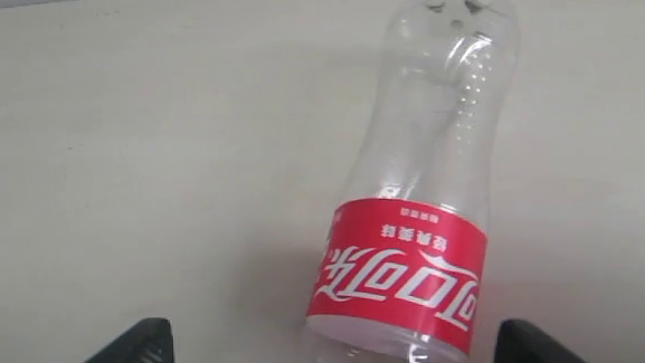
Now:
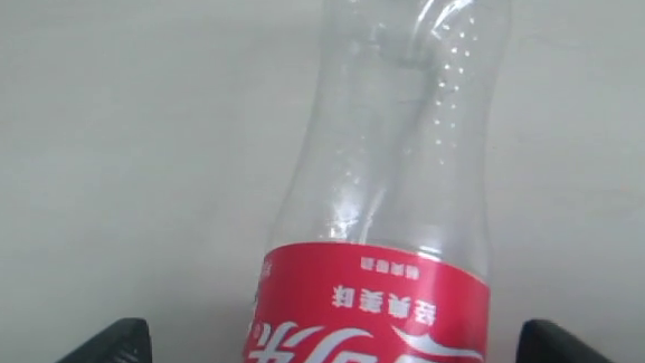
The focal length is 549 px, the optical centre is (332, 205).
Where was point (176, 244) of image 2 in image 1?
[265, 208]
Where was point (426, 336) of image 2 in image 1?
[439, 257]
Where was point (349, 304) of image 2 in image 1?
[391, 235]
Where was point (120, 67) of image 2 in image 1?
[225, 78]
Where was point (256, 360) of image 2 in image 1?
[330, 270]
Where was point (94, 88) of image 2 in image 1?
[206, 93]
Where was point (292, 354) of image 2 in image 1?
[354, 264]
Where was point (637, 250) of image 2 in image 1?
[603, 226]
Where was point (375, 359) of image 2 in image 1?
[406, 267]
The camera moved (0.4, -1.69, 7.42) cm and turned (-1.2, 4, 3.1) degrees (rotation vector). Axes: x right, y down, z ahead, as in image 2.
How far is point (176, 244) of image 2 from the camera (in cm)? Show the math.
Same point in image 1: (265, 208)
Lens distortion: small
Corrected for the turn = (265, 208) rotated by (1.2, -4, -3.1) degrees = (226, 201)
Disparity in x = 226 - 176 = 50 px
Pixels from centre = 226 - 332 = -106 px
Depth = (focal length * move right - pixels from centre * move ahead) / disparity = (549 * 0.4 - (-106) * 7.42) / 50 = (219.6 - (-786.52)) / 50 = 1006.12 / 50 = 20.1 cm
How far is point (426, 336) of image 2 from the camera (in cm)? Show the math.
Same point in image 1: (439, 257)
Lens distortion: small
Corrected for the turn = (439, 257) rotated by (1.2, -4, -3.1) degrees = (402, 240)
Disparity in y = 240 - 336 = -96 px
Pixels from centre = 240 - 205 = 35 px
Depth = (focal length * move down - pixels from centre * move ahead) / disparity = (549 * (-1.69) - 35 * 7.42) / (-96) = (-927.81 - 259.7) / (-96) = -1187.51 / (-96) = 12.4 cm
